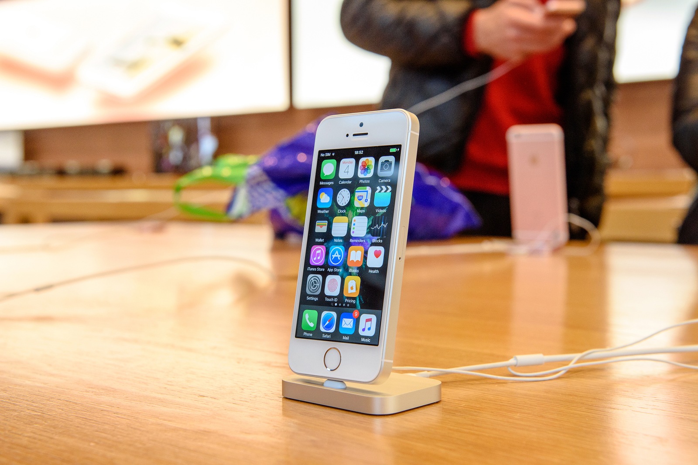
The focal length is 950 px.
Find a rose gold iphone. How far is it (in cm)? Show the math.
Position in the image: (353, 246)
Opposite edges: (337, 377), (372, 111)
Apparent span = √((372 - 337)² + (377 - 111)²) = 268 px
Real span ≈ 13.3 cm
Distance = focal length × real span / apparent span = 950 × 13.3 / 268 = 47.1 cm
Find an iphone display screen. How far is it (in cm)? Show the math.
Position in the image: (348, 244)
Opposite edges: (334, 341), (362, 148)
Apparent span = √((362 - 334)² + (341 - 148)²) = 195 px
Real span ≈ 9.7 cm
Distance = focal length × real span / apparent span = 950 × 9.7 / 195 = 47.3 cm
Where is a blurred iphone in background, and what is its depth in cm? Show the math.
Position in the image: (537, 184)
Opposite edges: (533, 124), (543, 247)
Apparent span = √((543 - 533)² + (247 - 124)²) = 123 px
Real span ≈ 11.3 cm
Distance = focal length × real span / apparent span = 950 × 11.3 / 123 = 87.3 cm
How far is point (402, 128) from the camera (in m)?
0.472
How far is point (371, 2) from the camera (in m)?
0.892
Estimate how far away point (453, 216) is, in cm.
90.2
